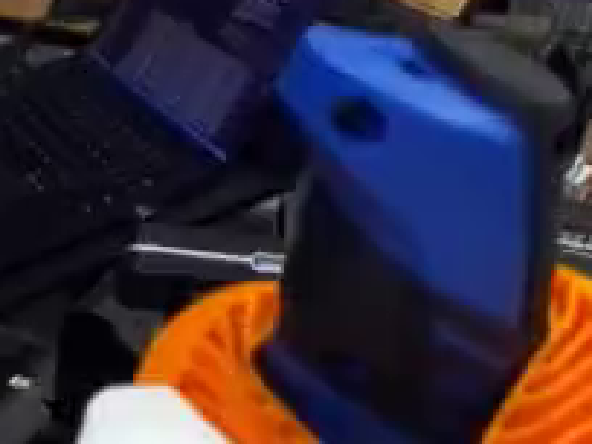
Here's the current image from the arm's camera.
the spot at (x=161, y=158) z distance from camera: 0.946 m
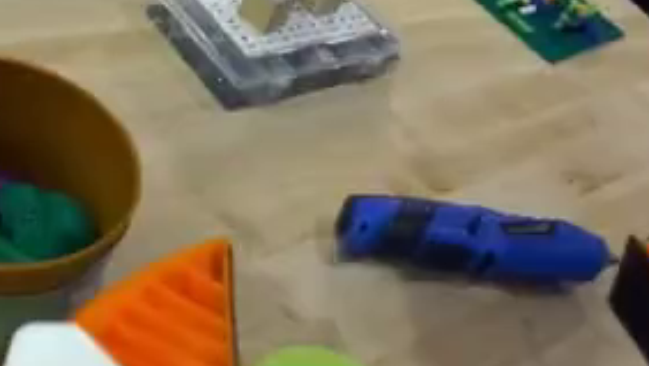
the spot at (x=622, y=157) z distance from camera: 0.848 m
